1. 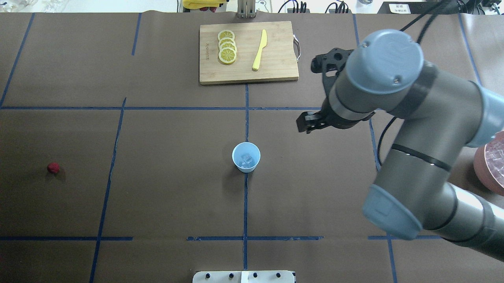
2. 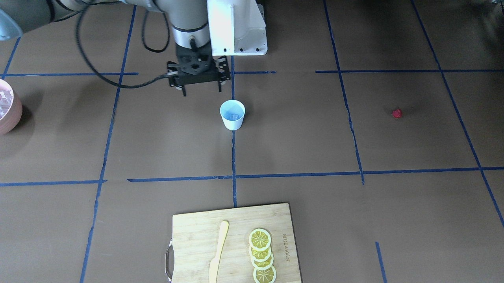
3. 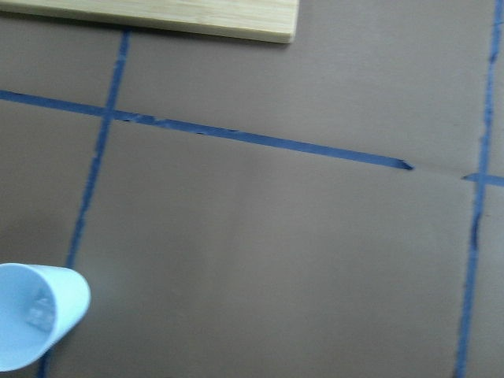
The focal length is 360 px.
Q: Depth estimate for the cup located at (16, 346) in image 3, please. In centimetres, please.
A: 29.6 cm
